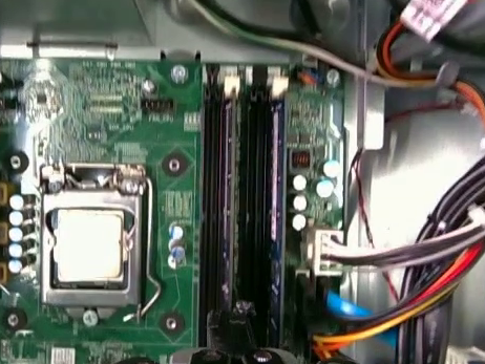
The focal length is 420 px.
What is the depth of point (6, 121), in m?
0.20
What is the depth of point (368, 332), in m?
0.15
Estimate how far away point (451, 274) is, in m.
0.15
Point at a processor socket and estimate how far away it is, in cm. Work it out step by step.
Location: (90, 245)
Opposite edges: (88, 209), (88, 282)
Span in the image = 282 − 209 = 73 px
Physical span ≈ 3.4 cm
Distance = focal length × physical span ÷ span in the image = 420 × 3.4 ÷ 73 = 19.6 cm
